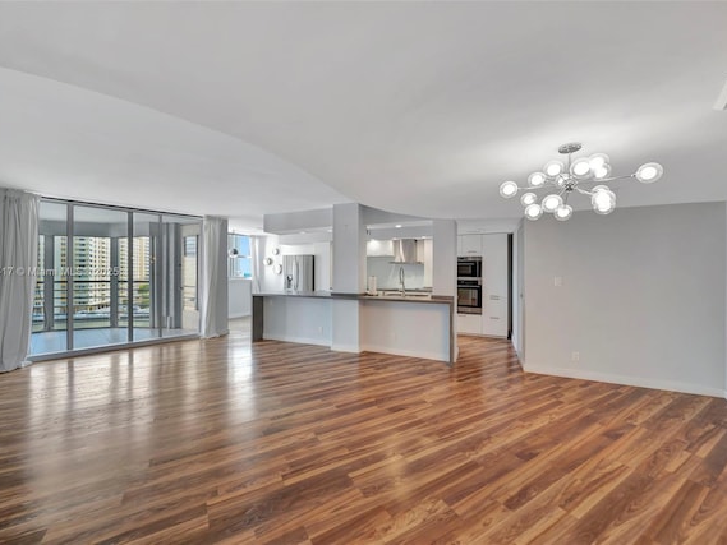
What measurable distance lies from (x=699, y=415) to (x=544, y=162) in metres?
3.10

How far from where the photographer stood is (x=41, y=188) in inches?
187

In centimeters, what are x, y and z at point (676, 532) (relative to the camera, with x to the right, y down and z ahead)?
(173, 144, 185)

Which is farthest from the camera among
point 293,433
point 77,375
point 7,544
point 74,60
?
point 77,375

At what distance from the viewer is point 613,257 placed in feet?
14.3

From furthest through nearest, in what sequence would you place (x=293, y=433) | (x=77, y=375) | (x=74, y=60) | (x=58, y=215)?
(x=58, y=215), (x=77, y=375), (x=293, y=433), (x=74, y=60)

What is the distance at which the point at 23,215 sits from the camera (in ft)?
16.0

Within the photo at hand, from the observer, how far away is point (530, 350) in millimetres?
4838

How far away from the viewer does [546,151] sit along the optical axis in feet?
7.87

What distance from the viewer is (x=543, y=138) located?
2175 millimetres

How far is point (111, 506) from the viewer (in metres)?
2.01

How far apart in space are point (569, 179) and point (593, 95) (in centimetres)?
85

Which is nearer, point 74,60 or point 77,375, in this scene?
point 74,60

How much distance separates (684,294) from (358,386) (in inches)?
161

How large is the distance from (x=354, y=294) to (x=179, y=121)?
3.79 meters

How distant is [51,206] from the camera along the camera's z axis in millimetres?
5466

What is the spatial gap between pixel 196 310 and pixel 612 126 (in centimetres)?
762

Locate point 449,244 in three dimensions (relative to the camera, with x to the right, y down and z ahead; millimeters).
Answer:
(1430, -466, 5614)

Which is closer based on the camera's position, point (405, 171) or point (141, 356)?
point (405, 171)

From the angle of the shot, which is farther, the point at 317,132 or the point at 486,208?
the point at 486,208

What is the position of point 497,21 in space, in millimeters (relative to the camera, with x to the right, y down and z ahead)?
(465, -870, 1164)

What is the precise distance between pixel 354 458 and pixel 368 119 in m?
2.37

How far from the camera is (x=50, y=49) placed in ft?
4.24
